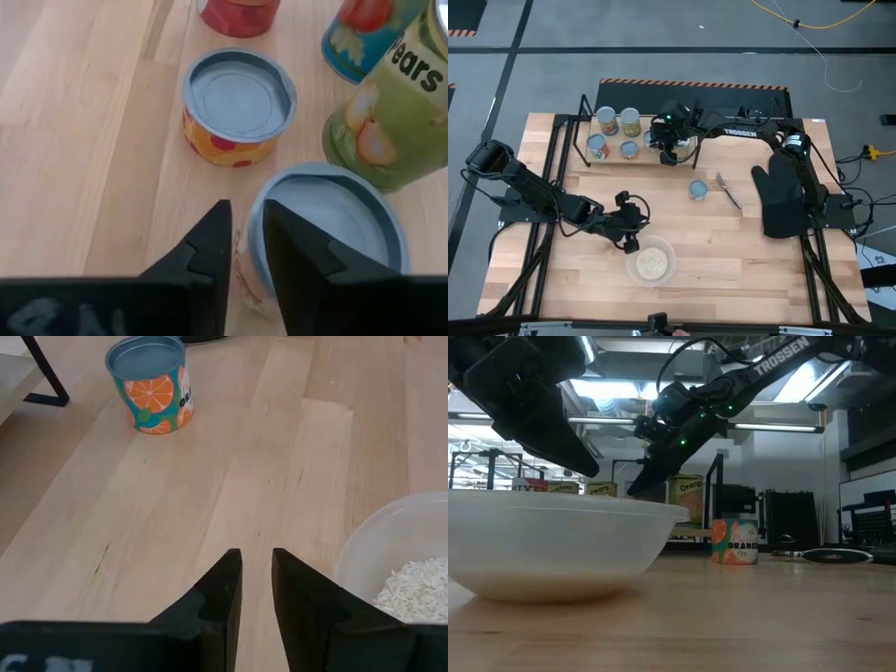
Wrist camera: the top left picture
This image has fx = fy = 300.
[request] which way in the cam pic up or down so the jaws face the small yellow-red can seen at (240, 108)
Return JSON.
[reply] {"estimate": "up"}
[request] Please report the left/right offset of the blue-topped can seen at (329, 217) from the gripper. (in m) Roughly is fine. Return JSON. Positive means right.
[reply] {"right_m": 0.04}
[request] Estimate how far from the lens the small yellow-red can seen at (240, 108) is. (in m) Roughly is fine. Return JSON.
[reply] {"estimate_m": 0.17}
